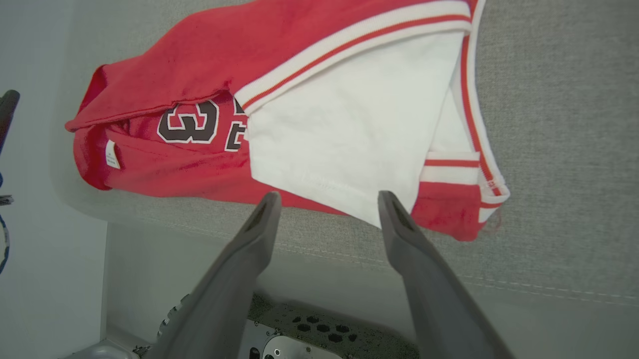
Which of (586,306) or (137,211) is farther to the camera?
(137,211)

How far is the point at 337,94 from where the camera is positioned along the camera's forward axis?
165 mm

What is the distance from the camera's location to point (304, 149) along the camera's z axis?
17.3 centimetres

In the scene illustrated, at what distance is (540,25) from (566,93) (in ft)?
0.14

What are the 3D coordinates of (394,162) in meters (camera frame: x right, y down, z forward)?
(0.047, -0.009, 0.149)

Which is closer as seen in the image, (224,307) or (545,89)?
(224,307)

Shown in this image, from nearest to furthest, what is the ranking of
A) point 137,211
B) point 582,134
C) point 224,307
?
point 224,307, point 582,134, point 137,211

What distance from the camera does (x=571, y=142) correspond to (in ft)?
0.41

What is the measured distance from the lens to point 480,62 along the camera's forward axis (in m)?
0.14

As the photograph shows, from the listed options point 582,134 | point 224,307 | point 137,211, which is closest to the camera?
point 224,307

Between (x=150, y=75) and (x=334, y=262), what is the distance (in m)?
0.24

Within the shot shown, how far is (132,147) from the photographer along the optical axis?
0.836ft

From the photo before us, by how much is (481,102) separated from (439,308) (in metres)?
0.13

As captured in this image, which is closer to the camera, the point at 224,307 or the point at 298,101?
the point at 224,307

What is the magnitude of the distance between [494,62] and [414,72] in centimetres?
4.7

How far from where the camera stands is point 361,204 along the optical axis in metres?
0.16

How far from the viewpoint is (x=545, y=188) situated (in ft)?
0.43

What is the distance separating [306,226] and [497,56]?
17.2 centimetres

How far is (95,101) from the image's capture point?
26.4 centimetres

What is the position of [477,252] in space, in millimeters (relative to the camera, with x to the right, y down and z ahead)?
(101, 48, 153)

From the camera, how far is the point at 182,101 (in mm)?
230

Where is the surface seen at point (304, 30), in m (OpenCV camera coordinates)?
(-0.009, -0.097, 0.161)

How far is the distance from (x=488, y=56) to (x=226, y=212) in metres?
0.24
